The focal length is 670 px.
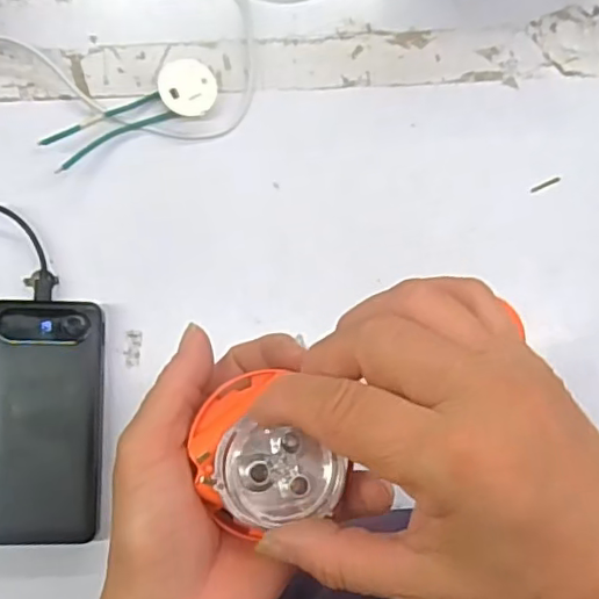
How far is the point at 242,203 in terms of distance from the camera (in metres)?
0.481

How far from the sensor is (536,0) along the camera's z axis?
1.795 feet

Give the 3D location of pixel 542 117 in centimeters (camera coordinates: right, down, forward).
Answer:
(18.5, -13.7, 53.7)

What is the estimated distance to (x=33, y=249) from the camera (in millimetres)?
454

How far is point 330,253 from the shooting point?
0.484 metres

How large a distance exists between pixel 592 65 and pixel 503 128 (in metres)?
0.087

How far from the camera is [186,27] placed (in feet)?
1.647

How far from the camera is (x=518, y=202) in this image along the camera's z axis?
20.56 inches

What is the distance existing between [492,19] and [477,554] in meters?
0.460

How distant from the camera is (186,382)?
0.846 ft

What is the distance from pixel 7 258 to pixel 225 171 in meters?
0.162

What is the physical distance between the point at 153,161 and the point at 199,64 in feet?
0.246

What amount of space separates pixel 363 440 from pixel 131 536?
97 millimetres

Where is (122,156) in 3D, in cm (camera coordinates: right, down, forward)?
(-12.5, -9.9, 47.6)

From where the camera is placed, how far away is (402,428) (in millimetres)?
188

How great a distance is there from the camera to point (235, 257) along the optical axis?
0.473 meters

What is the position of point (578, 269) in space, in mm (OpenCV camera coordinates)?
(211, -20, 523)

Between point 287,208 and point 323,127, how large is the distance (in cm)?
6.7
